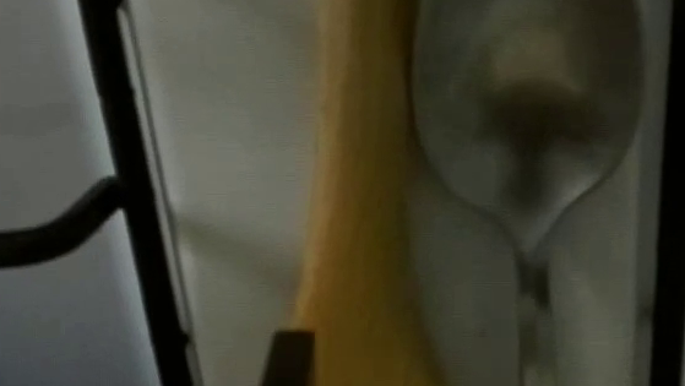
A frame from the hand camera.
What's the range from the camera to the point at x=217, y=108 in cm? Roughly 18.5 centimeters
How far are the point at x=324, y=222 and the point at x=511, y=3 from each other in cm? Roughly 5.6 centimeters
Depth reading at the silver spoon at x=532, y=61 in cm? Roughly 17.4 centimeters
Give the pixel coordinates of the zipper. This photo doesn't show any zipper.
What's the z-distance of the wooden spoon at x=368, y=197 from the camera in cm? Roughly 18.0 centimeters
